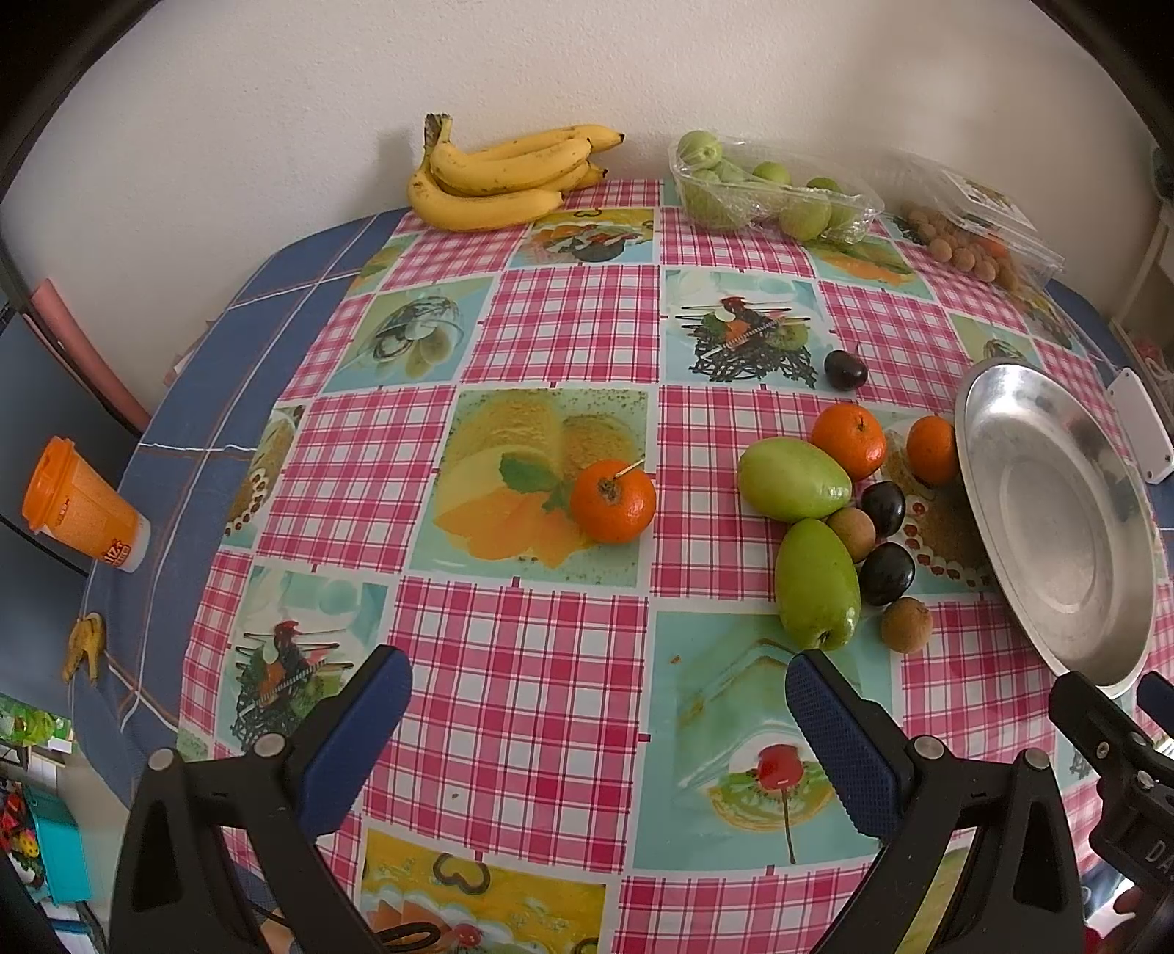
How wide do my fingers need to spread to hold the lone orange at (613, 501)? 38 millimeters
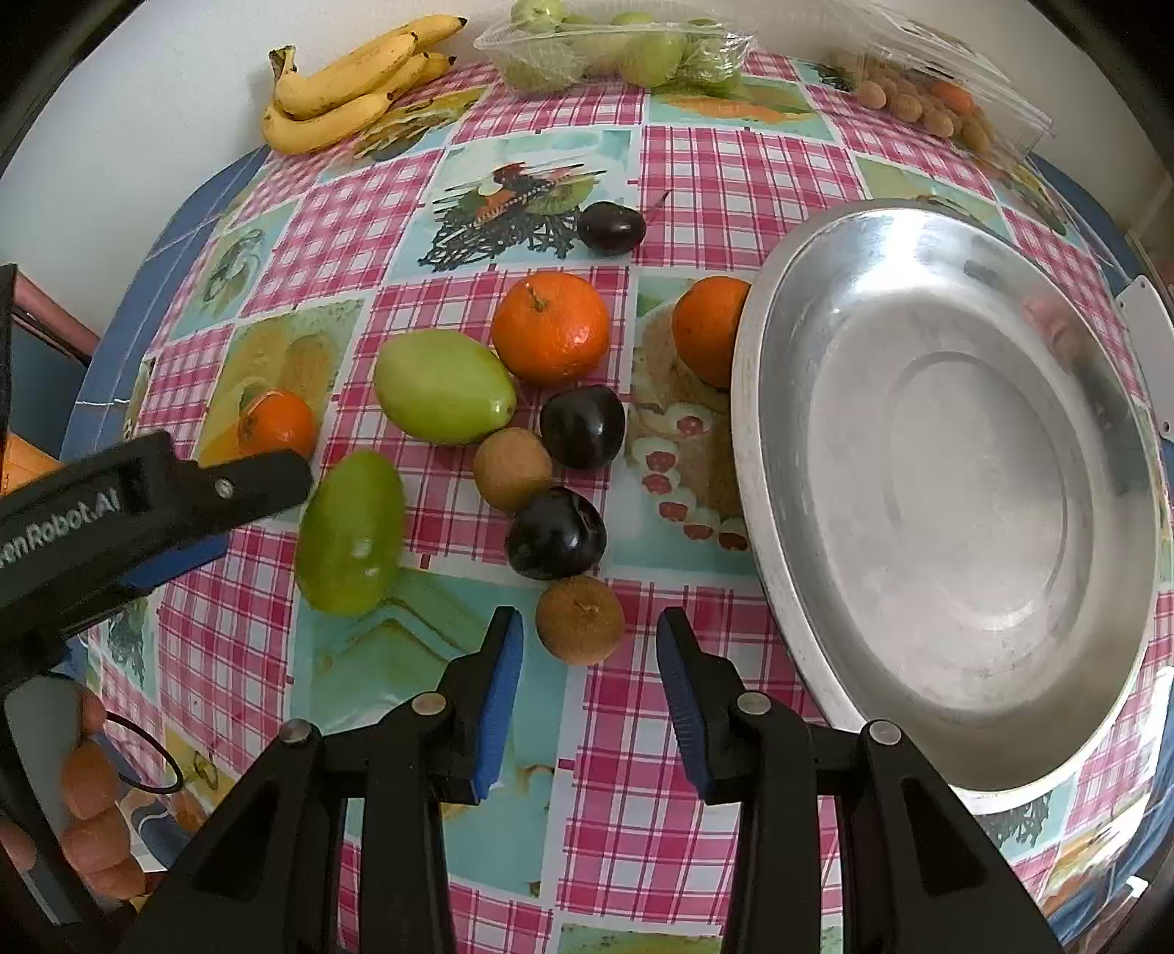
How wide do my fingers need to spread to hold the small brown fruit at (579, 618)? 25 millimeters
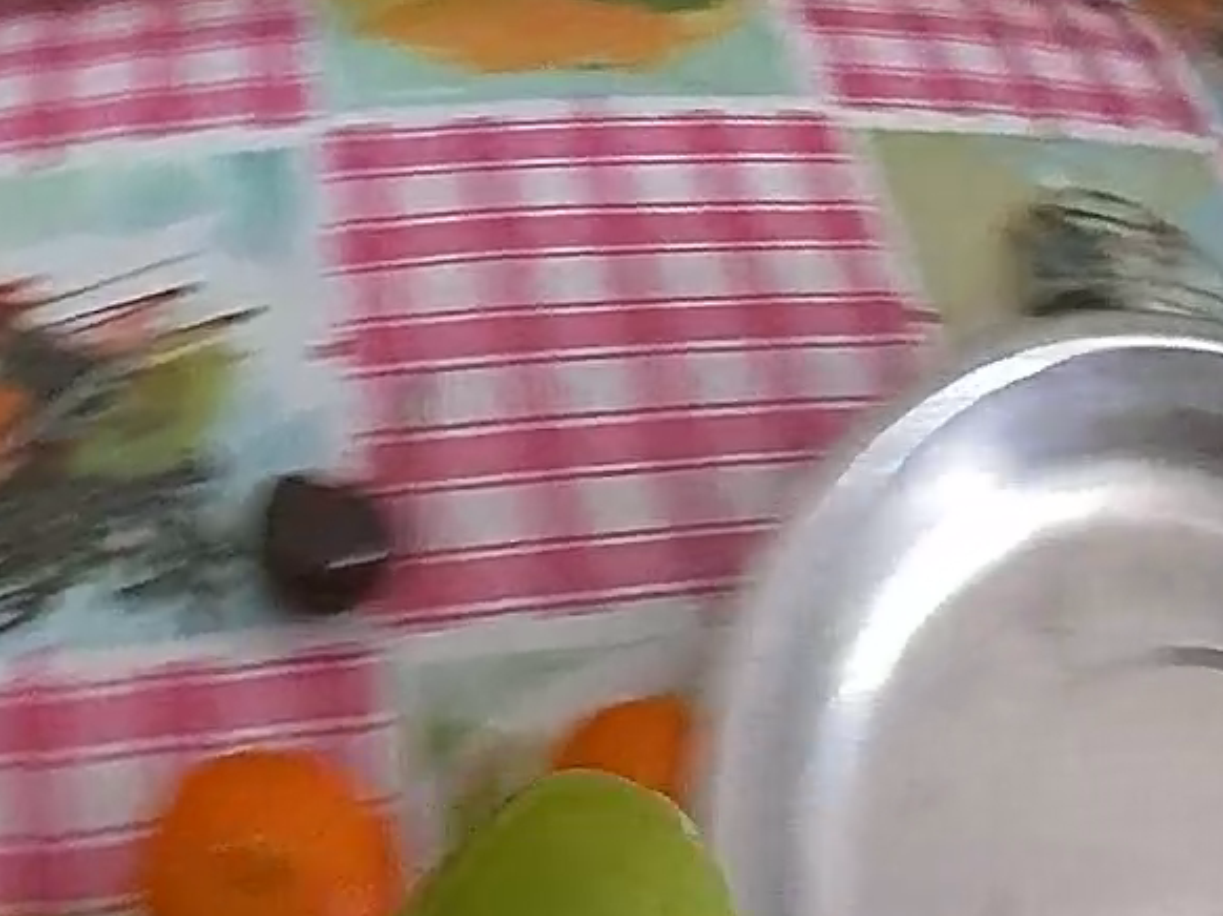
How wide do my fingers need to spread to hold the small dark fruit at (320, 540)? 25 millimeters
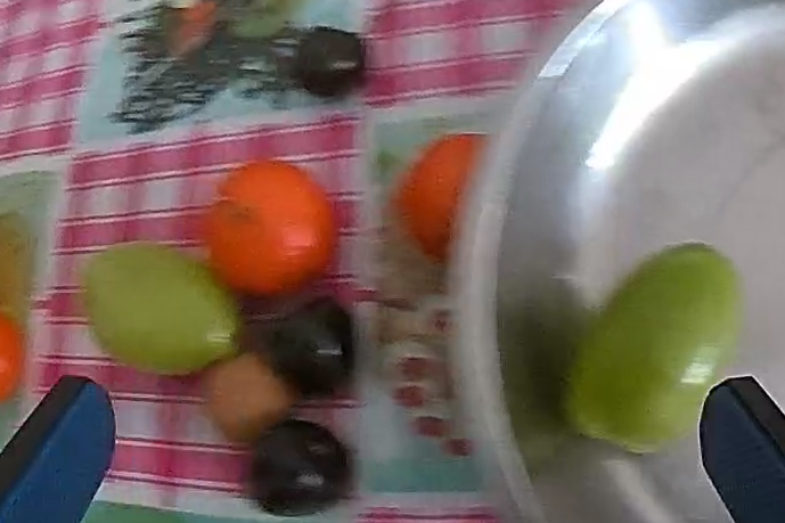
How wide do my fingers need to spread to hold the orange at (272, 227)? 39 millimeters
